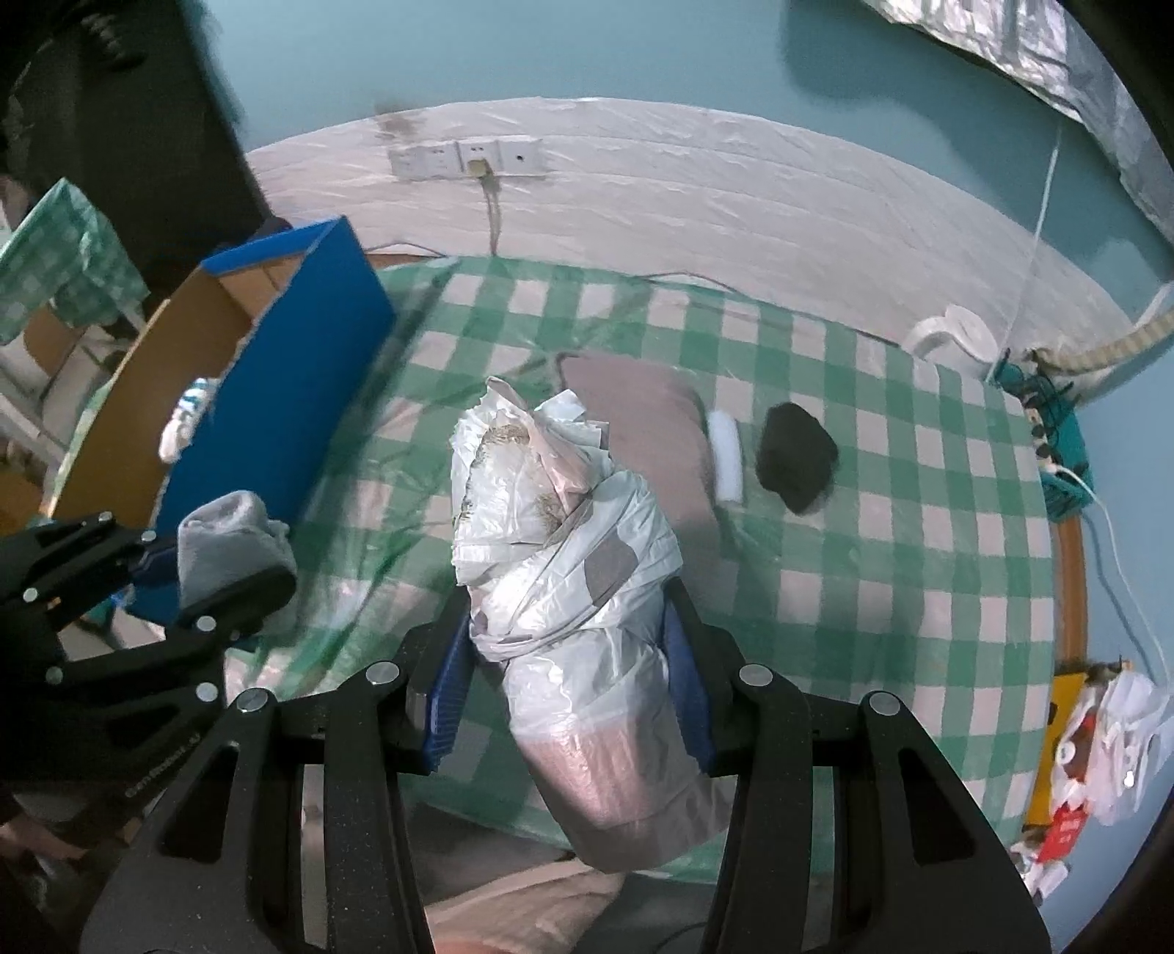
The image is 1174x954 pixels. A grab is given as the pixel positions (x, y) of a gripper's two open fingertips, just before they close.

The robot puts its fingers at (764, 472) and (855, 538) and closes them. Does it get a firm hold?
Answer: No

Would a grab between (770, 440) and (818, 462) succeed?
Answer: No

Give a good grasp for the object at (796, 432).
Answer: [[741, 432], [834, 495]]

